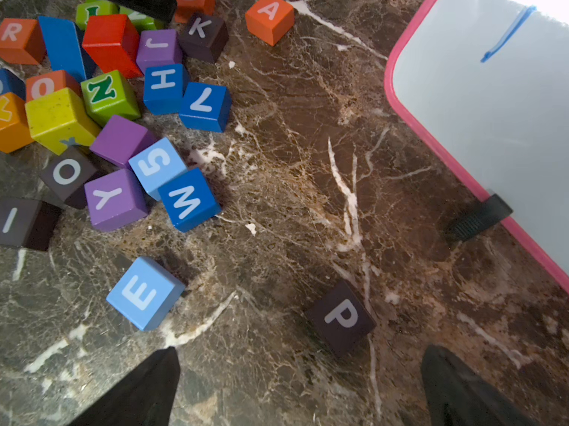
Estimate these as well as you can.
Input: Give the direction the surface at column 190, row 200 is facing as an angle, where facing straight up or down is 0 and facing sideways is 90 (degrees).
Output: 0 degrees.
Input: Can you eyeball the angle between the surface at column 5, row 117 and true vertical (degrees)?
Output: 88 degrees.
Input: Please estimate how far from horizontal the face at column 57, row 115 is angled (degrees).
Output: 0 degrees.
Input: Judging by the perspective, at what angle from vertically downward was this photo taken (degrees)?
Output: 19 degrees.
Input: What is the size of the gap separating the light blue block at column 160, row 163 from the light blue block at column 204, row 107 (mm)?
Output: 18 millimetres.
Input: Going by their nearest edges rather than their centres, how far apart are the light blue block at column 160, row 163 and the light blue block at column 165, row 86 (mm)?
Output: 31 millimetres.
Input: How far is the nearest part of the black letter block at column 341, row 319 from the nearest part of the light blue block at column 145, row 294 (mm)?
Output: 75 millimetres.
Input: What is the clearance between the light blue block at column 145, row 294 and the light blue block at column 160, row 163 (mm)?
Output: 39 millimetres.
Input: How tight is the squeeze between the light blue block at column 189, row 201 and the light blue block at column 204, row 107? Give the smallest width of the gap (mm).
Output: 36 millimetres.
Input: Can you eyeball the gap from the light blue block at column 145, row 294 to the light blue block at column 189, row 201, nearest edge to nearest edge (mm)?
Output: 22 millimetres.
